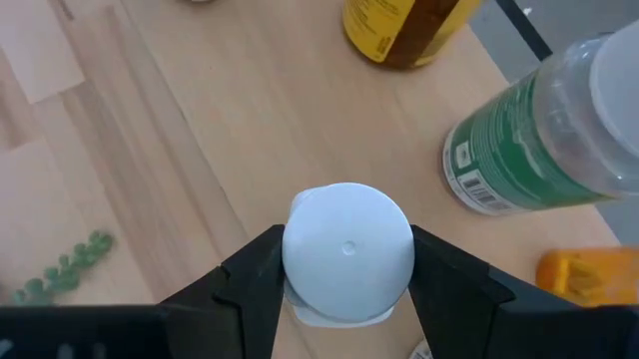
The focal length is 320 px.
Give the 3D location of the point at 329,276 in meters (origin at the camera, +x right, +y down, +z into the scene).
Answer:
(0.003, 0.027, 0.092)

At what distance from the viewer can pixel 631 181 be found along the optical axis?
4.36 inches

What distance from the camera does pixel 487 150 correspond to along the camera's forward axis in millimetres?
151

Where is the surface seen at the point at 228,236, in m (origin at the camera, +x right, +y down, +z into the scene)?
(-0.062, 0.038, 0.225)

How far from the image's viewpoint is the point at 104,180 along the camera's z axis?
0.225m

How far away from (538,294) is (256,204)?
0.148m

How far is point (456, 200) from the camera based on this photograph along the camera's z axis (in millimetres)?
197

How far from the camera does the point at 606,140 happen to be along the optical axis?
0.105 metres

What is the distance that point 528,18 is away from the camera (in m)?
1.247

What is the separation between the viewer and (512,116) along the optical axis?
0.136m

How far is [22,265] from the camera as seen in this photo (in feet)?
0.687

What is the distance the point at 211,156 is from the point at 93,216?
10.3cm

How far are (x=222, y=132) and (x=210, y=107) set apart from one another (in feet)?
0.058

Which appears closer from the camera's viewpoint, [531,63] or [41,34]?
[41,34]

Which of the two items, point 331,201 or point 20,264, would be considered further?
point 20,264

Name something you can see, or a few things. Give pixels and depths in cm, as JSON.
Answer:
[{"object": "green-labelled bottle", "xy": [530, 140], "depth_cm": 12.7}, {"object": "white-capped bottle", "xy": [346, 248], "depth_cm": 9.3}]

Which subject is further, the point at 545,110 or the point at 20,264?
the point at 20,264

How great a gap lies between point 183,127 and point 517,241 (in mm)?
237
